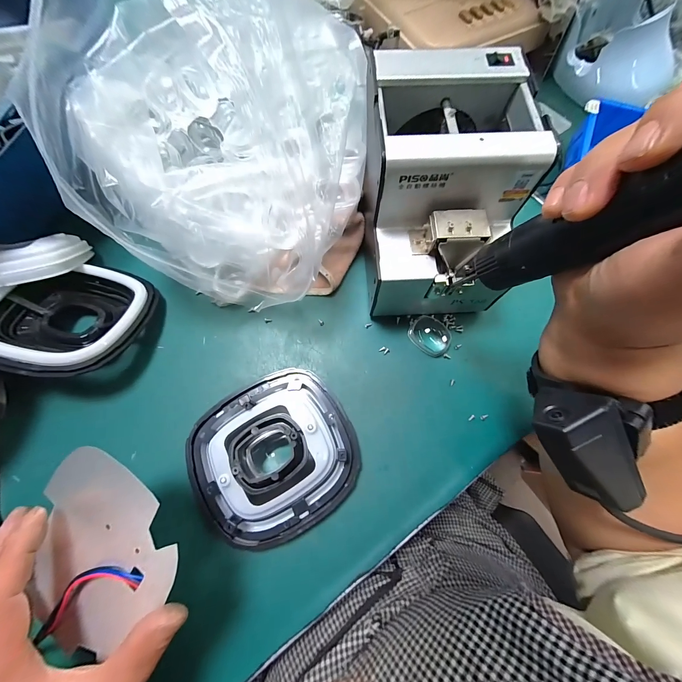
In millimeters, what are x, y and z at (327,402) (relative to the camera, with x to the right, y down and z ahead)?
(-13, 59, 281)

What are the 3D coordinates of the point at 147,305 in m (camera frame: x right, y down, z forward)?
(-0.198, -0.036, 0.303)

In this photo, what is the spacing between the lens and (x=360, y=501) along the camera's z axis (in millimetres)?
268

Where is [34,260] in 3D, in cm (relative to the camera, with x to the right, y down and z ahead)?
(-29.2, -7.6, 28.2)

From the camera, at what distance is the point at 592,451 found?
0.144 m

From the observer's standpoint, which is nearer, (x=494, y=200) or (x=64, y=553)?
(x=64, y=553)

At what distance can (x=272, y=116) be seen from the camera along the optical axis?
311mm

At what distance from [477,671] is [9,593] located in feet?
0.826

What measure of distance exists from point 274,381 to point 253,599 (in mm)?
176

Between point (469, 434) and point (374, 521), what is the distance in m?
0.119

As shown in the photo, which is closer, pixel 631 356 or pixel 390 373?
pixel 631 356

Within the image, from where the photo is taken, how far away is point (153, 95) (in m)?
0.279

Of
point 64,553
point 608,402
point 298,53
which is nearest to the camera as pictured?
point 608,402

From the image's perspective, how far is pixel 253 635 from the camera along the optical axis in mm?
234

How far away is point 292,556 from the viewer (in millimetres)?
246

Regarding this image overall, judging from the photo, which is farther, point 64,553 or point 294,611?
point 294,611

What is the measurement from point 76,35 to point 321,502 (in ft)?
1.508

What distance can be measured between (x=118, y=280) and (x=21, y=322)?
9.2 centimetres

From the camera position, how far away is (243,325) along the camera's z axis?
0.320 meters

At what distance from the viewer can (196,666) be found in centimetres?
23.1

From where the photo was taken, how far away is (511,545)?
1.206 feet

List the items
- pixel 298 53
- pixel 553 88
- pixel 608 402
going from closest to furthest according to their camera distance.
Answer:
1. pixel 608 402
2. pixel 298 53
3. pixel 553 88

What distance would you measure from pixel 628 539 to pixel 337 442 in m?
0.206
